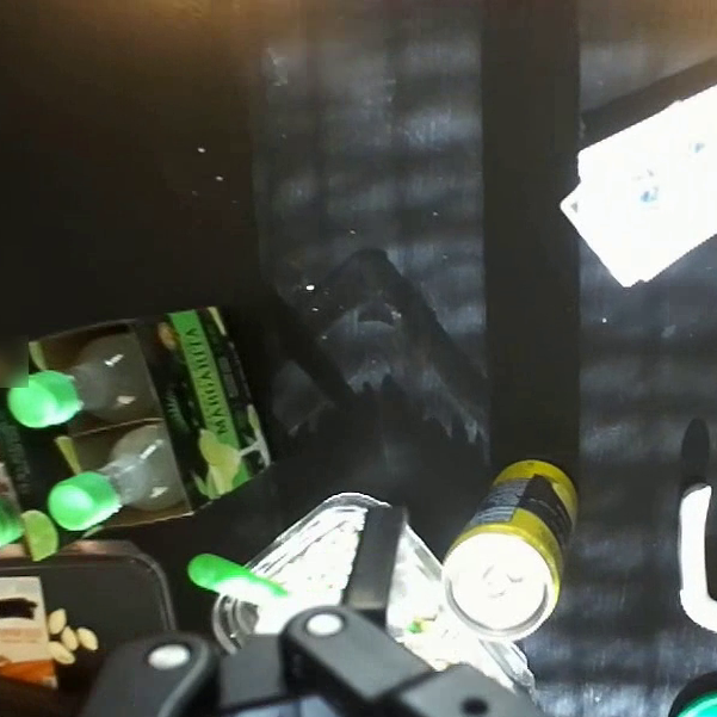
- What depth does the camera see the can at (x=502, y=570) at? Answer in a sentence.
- The estimated depth of the can at (x=502, y=570) from the camera is 41.9 cm.
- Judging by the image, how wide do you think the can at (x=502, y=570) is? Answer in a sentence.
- Width-wise, the can at (x=502, y=570) comes in at 5.2 cm.
